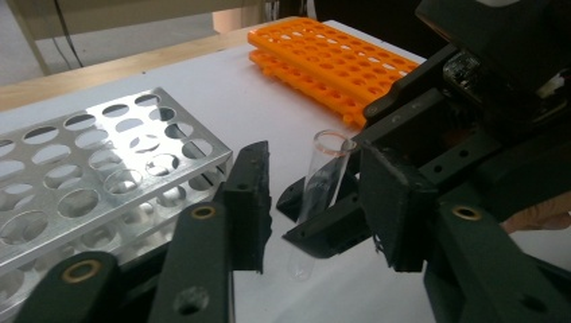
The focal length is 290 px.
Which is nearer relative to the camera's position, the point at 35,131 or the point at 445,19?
the point at 445,19

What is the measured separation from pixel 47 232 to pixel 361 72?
31.6 cm

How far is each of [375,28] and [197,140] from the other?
3.931 feet

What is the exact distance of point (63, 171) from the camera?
0.165 m

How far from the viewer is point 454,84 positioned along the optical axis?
0.122m

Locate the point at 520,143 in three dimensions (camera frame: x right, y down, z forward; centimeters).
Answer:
(7.9, -0.6, 9.7)

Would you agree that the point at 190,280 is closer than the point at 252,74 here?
Yes

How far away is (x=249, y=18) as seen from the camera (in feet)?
5.545

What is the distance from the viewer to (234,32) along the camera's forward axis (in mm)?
564

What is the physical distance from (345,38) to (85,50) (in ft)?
6.509

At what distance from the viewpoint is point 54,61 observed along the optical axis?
129.1 cm

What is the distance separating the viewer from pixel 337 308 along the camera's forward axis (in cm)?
19.4

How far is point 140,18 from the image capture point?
131.5cm

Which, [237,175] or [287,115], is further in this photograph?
[287,115]

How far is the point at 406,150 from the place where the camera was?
0.143 m

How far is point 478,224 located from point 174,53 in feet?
1.682

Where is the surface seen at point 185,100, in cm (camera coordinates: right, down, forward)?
(-12.2, -7.5, 35.5)
